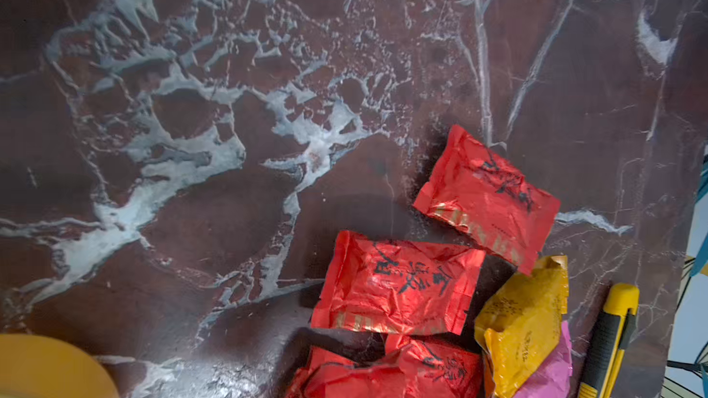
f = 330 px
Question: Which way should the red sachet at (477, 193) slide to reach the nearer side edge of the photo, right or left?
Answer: Right.

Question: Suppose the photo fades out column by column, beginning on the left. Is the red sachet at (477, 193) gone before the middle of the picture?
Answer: No.

